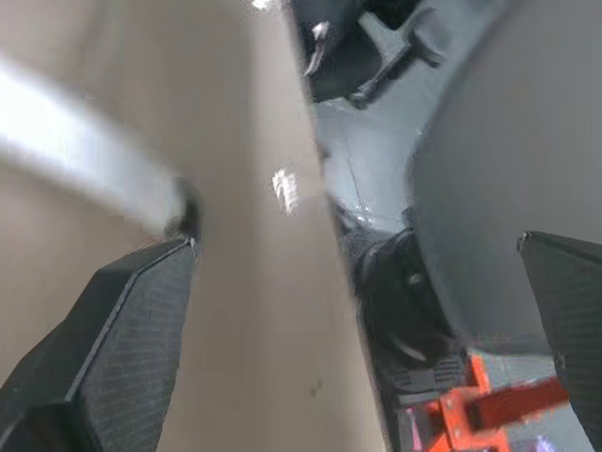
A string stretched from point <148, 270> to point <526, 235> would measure 0.080 meters.
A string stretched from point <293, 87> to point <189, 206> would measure 0.128 meters.
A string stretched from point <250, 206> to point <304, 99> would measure 0.100 meters.
